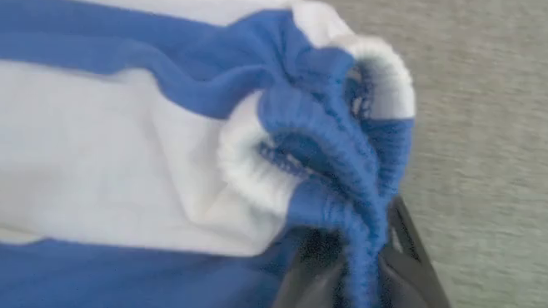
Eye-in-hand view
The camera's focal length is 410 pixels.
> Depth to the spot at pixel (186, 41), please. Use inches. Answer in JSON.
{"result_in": 3.9}
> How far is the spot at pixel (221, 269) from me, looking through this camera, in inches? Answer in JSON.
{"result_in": 3.7}
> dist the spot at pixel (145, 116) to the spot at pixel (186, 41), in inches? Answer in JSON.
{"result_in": 0.8}
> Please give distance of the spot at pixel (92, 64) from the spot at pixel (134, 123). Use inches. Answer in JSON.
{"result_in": 0.7}
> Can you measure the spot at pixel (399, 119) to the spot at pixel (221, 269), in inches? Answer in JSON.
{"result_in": 2.0}
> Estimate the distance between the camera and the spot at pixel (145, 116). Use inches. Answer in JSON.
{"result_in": 3.8}
